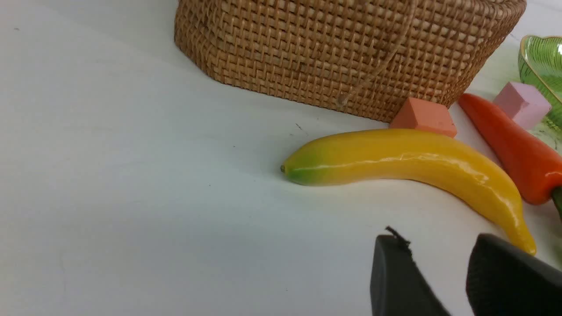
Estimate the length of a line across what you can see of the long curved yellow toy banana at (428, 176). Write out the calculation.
Physical span: about 15.9 cm
Edges: (311, 141), (521, 205)
Span in pixels = sqrt((521 - 311)^2 + (205 - 141)^2) = 220 px
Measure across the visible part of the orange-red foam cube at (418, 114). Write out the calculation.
Physical span: about 4.2 cm
Edges: (398, 112), (452, 120)
Span in pixels = sqrt((452 - 398)^2 + (120 - 112)^2) = 55 px
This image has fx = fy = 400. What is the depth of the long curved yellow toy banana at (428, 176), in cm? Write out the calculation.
Depth = focal length * physical span / span in pixels = 400 * 15.9 / 220 = 28.9 cm
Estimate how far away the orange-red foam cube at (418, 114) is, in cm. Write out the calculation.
Depth = focal length * physical span / span in pixels = 400 * 4.2 / 55 = 30.5 cm
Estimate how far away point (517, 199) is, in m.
0.285
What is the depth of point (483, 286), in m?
0.105
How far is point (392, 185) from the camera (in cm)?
31.3
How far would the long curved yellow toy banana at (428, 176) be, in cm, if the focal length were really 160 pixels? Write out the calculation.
Depth = focal length * physical span / span in pixels = 160 * 15.9 / 220 = 11.6 cm
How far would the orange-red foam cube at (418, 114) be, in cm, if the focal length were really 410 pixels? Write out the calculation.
Depth = focal length * physical span / span in pixels = 410 * 4.2 / 55 = 31.3 cm
